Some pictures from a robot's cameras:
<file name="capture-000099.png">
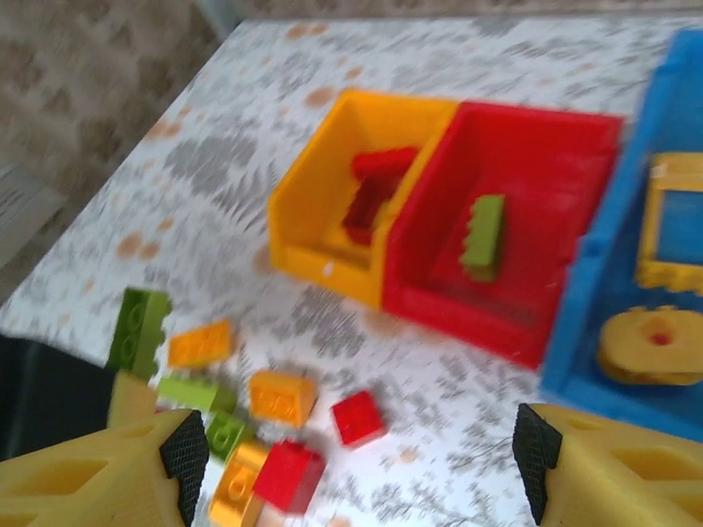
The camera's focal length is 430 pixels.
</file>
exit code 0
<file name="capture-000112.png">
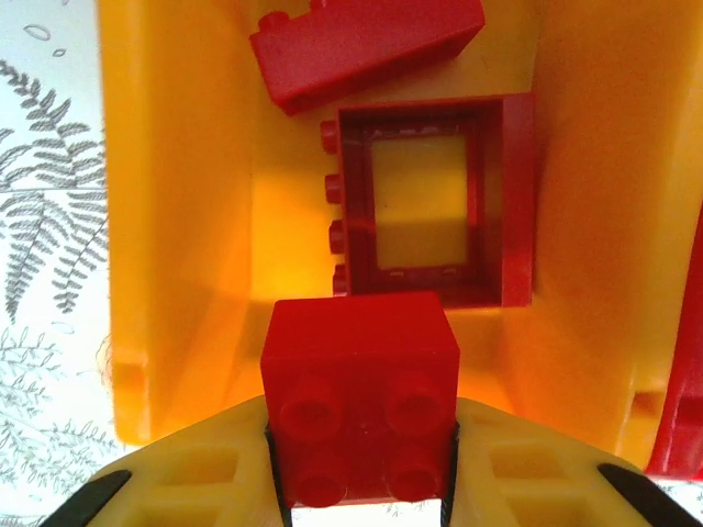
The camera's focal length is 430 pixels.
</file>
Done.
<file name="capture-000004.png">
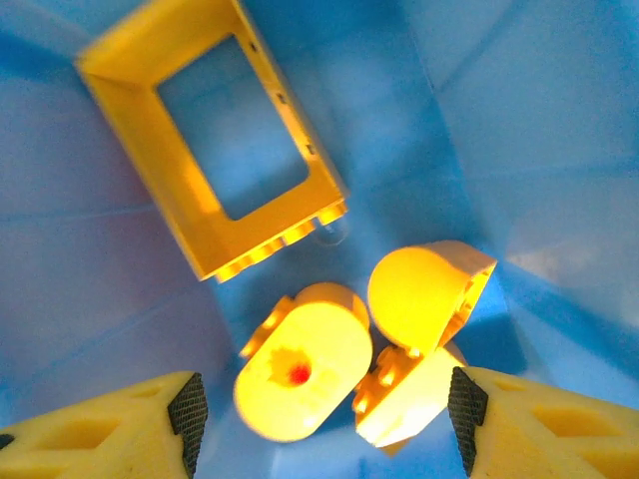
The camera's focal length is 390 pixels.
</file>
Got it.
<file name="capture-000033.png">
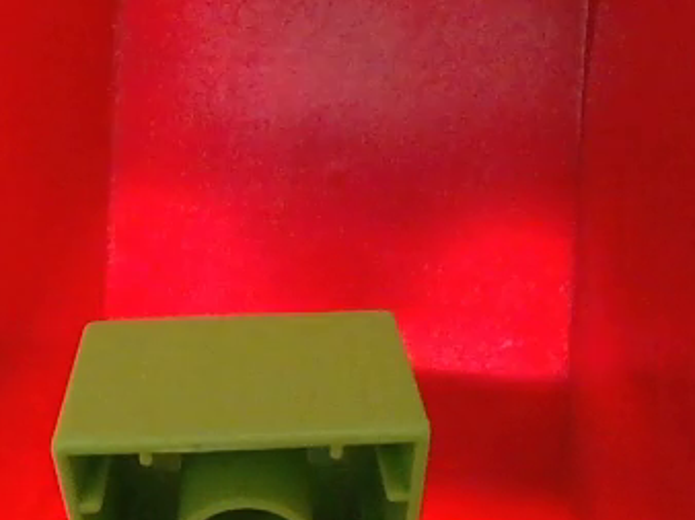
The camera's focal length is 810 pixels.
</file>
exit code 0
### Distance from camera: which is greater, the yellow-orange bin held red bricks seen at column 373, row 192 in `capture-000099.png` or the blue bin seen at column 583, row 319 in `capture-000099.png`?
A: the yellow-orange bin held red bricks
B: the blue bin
A

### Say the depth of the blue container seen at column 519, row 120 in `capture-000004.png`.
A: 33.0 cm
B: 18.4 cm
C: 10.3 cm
C

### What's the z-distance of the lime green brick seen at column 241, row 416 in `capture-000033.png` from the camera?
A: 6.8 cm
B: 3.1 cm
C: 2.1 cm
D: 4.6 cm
A

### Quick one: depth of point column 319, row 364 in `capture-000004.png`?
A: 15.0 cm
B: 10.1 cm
A

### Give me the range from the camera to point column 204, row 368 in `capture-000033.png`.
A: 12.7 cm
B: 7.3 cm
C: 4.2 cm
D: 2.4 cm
B

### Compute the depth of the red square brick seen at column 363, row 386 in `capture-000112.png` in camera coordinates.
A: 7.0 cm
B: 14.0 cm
A

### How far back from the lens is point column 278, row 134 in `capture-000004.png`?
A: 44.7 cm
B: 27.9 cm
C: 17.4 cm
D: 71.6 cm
C

